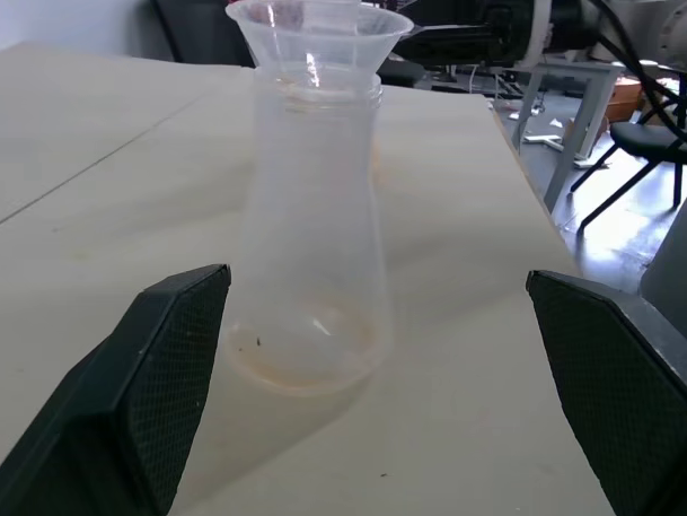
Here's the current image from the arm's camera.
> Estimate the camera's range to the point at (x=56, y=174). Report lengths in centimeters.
34.8 cm
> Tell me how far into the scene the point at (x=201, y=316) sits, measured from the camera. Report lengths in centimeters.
8.2 cm
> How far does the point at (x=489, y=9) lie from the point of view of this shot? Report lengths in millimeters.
302 mm
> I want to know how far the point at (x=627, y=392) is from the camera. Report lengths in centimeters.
6.7 cm
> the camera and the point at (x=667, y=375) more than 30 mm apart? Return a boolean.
true
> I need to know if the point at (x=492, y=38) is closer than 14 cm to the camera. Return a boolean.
false
